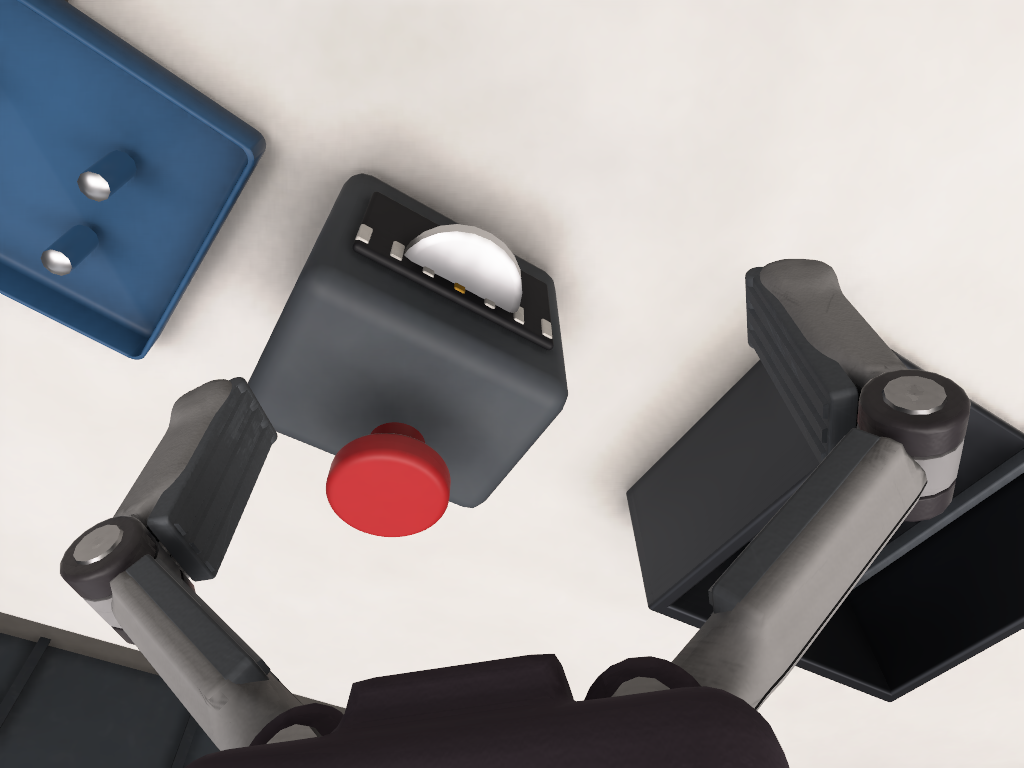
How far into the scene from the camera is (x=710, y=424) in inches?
19.43

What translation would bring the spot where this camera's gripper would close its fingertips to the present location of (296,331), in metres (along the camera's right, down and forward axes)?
(-0.092, -0.018, 0.178)

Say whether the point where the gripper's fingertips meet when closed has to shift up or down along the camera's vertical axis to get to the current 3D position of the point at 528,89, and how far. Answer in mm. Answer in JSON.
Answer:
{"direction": "up", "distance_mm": 152}

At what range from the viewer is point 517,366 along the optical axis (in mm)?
328

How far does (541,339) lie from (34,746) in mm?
2360

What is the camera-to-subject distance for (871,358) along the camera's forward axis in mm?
93

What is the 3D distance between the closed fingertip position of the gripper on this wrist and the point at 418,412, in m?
0.211

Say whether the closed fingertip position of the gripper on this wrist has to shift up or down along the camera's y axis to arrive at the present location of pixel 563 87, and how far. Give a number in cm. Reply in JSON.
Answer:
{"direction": "up", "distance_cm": 15.3}

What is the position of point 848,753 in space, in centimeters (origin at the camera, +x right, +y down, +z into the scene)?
(40.4, 44.4, 83.1)

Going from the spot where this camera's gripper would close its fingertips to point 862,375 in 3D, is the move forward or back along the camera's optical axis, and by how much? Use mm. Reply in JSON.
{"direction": "back", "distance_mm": 38}

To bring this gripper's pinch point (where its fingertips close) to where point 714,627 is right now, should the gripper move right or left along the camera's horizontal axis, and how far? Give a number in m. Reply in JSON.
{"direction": "right", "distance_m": 0.025}

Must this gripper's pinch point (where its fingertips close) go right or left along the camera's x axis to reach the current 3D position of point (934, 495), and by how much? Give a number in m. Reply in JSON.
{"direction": "right", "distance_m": 0.057}

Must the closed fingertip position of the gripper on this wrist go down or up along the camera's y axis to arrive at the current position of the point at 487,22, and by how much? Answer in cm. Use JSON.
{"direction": "up", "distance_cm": 17.7}

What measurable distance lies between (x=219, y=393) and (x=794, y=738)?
0.884 metres

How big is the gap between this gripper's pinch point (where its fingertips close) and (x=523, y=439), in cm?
22.1

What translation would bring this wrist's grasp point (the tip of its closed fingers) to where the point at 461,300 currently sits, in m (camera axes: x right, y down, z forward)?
(-0.021, -0.035, 0.203)

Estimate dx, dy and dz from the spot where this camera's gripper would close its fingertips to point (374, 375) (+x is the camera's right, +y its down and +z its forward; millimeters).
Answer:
(-60, 1, 192)

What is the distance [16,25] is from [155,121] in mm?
72

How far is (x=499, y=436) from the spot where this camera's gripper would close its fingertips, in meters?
0.218

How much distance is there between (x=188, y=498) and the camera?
0.107 meters
